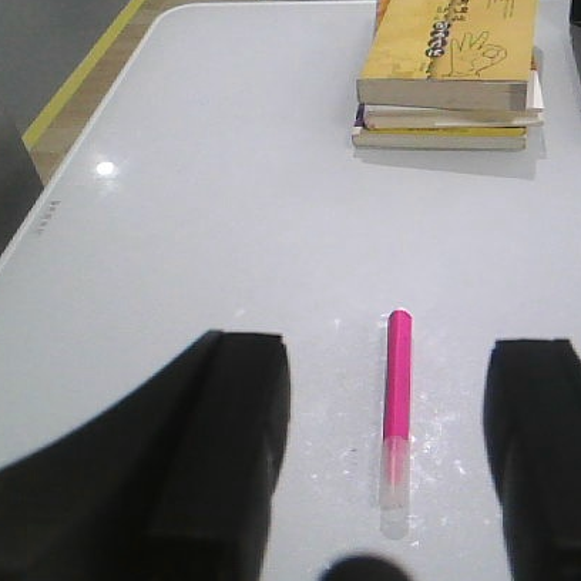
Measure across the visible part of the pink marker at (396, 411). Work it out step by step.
Real size ≈ 12.6 cm
Edges: (393, 509), (400, 310)
Size in the image = √((400 − 393)² + (509 − 310)²) = 199 px
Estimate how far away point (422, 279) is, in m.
0.508
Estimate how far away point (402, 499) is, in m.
0.387
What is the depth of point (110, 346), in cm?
47.5
